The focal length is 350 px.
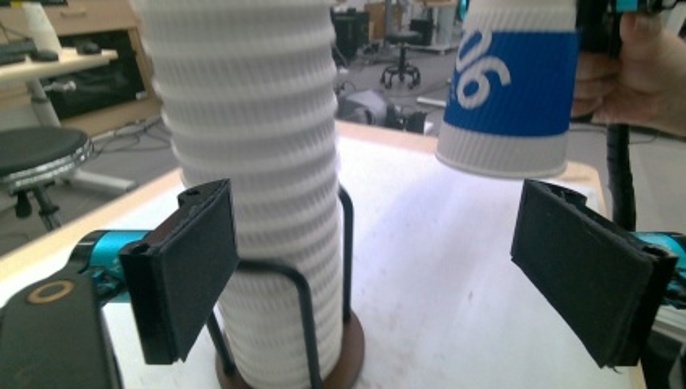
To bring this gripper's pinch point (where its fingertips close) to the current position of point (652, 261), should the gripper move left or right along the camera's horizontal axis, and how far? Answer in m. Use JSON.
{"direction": "right", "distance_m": 0.045}

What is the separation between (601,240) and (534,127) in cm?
13.4

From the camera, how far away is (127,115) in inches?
95.75

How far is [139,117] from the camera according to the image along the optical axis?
250.6cm

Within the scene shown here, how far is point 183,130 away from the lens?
0.14 metres

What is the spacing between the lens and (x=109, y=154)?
2.05 meters

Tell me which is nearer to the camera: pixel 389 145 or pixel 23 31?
pixel 389 145

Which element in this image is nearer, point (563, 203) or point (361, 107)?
point (563, 203)

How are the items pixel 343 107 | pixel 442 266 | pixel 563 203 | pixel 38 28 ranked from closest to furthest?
1. pixel 563 203
2. pixel 442 266
3. pixel 38 28
4. pixel 343 107

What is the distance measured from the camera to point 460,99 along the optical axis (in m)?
0.20

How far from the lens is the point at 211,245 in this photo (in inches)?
3.43

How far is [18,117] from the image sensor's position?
4.763 ft

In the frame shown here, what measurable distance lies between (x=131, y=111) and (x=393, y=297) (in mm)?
2718

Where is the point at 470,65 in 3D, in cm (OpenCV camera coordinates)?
(7.1, -7.2, 19.7)

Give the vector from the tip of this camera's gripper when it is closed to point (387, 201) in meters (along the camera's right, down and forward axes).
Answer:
(0.046, 0.002, 0.327)

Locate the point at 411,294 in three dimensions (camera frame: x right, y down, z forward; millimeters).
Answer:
(61, 88, 311)

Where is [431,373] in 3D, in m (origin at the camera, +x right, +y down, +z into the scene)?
(0.062, 0.127, 0.248)

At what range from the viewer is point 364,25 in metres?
3.71

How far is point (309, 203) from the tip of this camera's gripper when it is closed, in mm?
54

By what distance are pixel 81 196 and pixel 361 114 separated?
1474mm

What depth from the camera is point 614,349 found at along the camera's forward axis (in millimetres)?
69

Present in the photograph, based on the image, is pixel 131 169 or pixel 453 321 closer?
pixel 453 321

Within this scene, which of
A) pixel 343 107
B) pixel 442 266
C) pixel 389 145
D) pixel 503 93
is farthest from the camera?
pixel 343 107

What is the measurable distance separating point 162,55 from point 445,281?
0.28 meters

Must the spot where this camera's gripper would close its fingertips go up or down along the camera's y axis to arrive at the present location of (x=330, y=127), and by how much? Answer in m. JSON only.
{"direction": "up", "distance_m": 0.038}

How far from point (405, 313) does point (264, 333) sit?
140 millimetres

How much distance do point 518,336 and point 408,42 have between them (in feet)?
10.94
